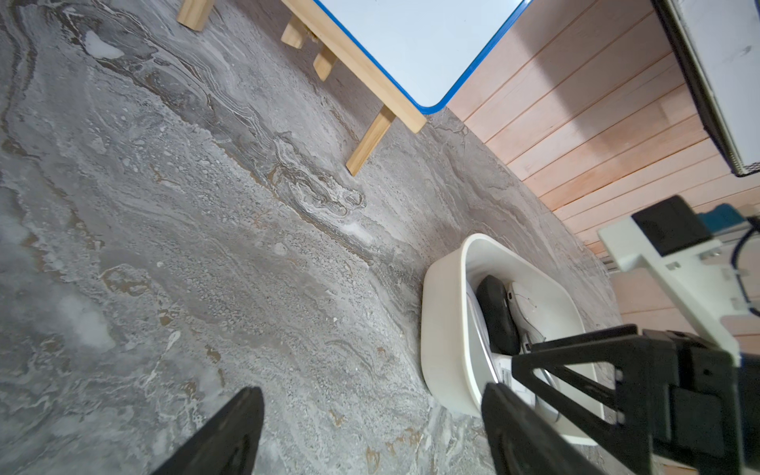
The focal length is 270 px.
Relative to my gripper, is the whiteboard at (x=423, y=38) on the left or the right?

To center on the whiteboard at (x=423, y=38), the arm must translate right.

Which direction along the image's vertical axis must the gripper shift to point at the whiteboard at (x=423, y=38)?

For the fingers to point right at the whiteboard at (x=423, y=38), the wrist-cam view says move up.

